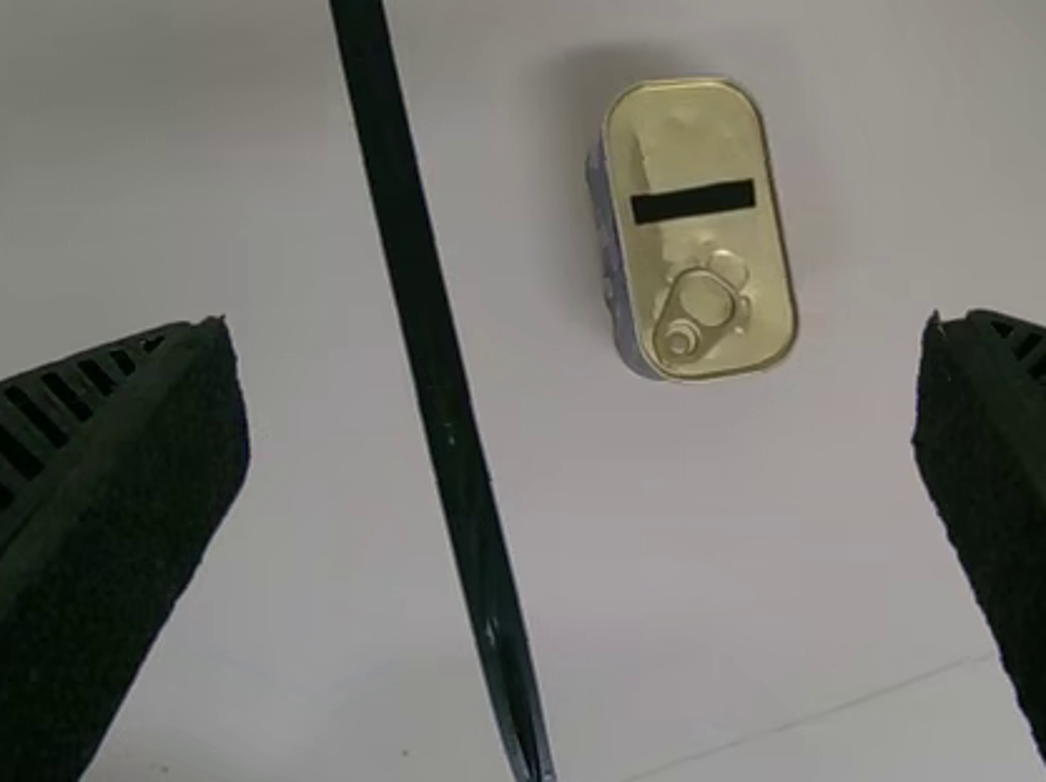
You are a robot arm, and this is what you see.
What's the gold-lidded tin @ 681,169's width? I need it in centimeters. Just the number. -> 6.0
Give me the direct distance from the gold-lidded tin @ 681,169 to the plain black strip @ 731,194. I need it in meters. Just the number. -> 0.019
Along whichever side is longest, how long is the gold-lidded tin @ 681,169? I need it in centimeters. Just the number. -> 9.9
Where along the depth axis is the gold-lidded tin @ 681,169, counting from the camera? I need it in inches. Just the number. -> 12.9
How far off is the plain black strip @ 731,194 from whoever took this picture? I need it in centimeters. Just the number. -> 33.1
